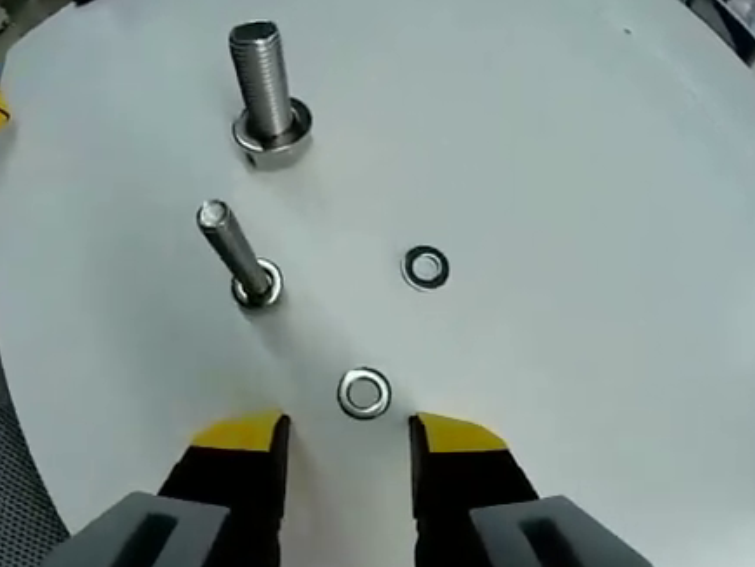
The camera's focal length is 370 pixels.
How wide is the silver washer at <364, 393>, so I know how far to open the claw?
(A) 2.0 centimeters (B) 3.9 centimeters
(A)
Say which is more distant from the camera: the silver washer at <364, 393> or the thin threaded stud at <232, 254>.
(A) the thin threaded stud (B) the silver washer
(B)
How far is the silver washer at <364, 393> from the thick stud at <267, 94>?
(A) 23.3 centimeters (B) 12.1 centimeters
(B)
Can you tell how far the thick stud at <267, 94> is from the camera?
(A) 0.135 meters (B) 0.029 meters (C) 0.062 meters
(A)
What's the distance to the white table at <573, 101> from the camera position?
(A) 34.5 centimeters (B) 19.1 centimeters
(B)
